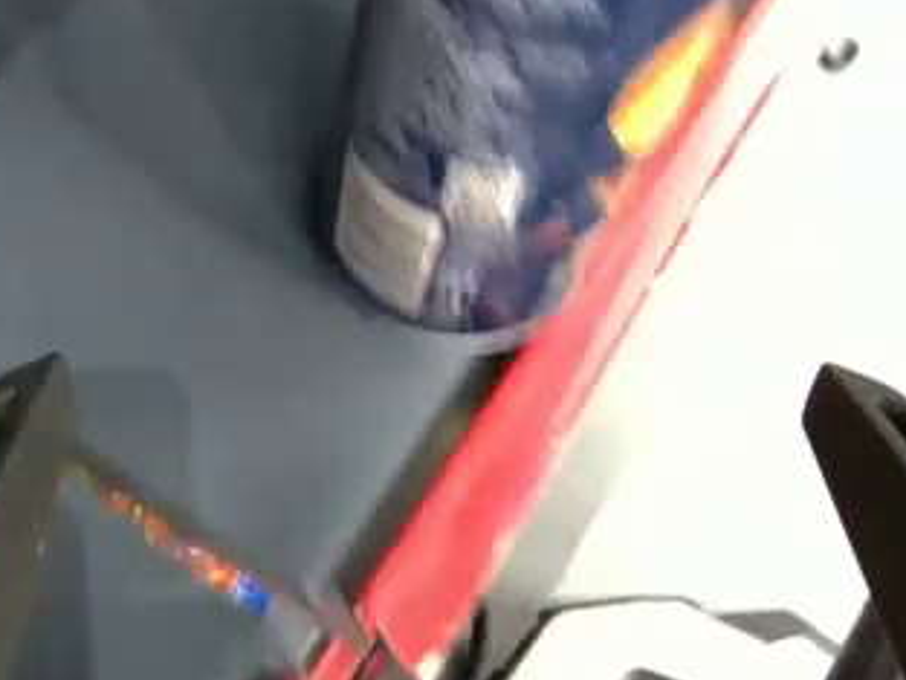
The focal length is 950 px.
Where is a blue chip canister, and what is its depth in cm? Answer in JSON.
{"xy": [545, 15], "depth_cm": 13.8}
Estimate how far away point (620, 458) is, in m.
1.250
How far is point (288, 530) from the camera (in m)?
0.194
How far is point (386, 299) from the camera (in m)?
0.209
